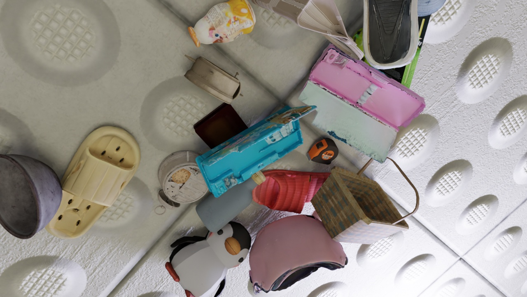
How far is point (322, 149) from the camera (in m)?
0.84
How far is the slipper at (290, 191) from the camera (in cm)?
88.5
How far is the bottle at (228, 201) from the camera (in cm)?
81.5
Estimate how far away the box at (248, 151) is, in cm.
73.0
